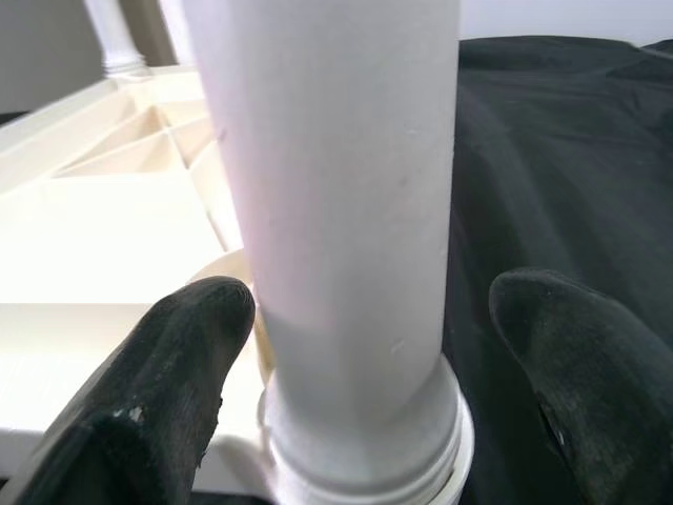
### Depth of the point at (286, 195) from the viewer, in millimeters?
66 millimeters.

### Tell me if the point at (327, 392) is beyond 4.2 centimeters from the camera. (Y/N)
Y.

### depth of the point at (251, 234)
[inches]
3 inches.

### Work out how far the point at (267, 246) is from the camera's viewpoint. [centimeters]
7 centimeters.

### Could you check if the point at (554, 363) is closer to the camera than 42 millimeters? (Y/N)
N.

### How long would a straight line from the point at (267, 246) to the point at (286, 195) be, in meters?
0.01 meters.

